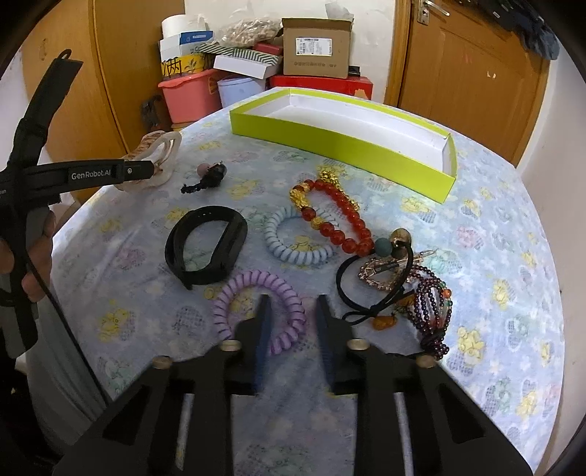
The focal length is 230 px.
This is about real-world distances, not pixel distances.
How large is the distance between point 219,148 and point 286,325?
0.733 ft

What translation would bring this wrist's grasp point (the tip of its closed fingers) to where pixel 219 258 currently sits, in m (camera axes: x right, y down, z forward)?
(-0.045, -0.029, 0.003)

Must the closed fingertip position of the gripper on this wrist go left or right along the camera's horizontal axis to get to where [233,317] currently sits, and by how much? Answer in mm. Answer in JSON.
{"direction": "left", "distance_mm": 35}

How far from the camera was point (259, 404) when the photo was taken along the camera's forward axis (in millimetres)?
94

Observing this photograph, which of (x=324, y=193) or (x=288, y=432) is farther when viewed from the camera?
(x=324, y=193)

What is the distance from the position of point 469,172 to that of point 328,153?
0.700 feet

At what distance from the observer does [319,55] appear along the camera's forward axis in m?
0.60

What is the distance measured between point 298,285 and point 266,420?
82mm

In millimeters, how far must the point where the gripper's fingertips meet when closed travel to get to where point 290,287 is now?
12

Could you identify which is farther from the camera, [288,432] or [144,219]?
[144,219]

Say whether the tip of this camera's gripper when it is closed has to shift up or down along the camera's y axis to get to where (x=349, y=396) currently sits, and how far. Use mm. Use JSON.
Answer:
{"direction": "down", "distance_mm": 42}

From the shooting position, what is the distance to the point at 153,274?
14.1 centimetres

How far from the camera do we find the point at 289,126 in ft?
0.71

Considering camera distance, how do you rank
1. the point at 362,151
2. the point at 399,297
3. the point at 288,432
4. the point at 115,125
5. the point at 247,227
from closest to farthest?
the point at 288,432
the point at 399,297
the point at 247,227
the point at 362,151
the point at 115,125

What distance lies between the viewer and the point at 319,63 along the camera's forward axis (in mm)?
626

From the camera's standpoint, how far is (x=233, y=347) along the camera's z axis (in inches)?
3.02

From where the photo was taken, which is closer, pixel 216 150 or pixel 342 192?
pixel 342 192

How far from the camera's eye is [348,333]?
87 millimetres

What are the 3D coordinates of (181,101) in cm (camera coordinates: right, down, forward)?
(-43.2, -56.9, 67.6)

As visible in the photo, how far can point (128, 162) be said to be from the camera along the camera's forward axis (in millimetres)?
150

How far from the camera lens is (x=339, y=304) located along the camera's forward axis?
0.13m

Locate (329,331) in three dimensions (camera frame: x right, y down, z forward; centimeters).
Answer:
(1.6, 3.6, 9.0)

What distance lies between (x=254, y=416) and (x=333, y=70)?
0.94m

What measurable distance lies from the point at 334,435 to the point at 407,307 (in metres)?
0.08

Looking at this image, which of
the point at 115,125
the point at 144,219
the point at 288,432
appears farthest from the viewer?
the point at 115,125

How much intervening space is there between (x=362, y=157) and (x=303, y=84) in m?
0.72

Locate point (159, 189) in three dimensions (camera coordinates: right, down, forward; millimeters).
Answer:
(-138, -59, 202)
